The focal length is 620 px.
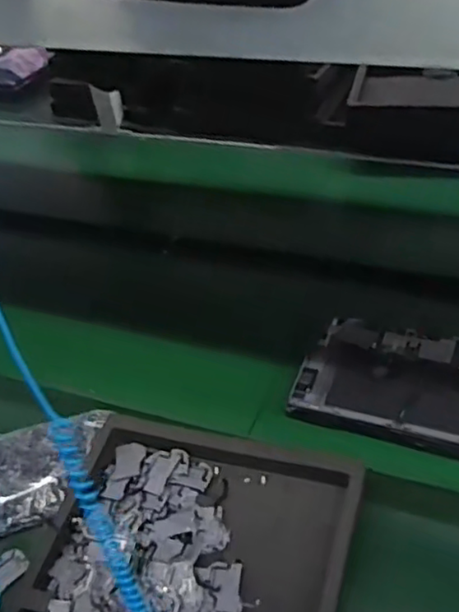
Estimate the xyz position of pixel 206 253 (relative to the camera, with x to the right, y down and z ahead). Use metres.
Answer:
(-0.033, -0.074, 0.951)

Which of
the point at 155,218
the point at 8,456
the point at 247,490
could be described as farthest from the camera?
the point at 155,218

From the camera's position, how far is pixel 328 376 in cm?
71.9

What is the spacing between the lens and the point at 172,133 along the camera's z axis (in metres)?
1.311

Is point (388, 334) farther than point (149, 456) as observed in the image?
Yes

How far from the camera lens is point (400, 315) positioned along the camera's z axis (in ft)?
2.591

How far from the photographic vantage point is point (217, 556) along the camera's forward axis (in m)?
0.561

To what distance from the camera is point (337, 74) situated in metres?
1.137

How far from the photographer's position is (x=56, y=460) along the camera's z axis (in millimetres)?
685

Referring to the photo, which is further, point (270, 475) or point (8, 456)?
point (8, 456)

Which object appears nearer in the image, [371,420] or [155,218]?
[371,420]

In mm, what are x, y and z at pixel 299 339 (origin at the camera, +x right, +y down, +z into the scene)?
(91, 45, 803)

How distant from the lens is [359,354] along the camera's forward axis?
2.421 ft

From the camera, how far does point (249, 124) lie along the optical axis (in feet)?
4.065

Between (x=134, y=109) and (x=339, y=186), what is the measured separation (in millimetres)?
444

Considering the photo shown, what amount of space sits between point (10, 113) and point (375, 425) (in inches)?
47.28

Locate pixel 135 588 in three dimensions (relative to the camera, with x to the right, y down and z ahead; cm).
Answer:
(-8.5, 25.4, 52.5)

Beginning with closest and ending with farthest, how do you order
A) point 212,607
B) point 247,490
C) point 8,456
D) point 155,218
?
point 212,607 < point 247,490 < point 8,456 < point 155,218

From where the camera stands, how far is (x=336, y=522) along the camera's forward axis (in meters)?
0.554

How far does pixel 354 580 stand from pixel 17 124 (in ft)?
4.202

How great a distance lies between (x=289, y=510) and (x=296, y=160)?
2.451 feet

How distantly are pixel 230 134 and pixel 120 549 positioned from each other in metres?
0.908

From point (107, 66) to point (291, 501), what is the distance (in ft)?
3.129
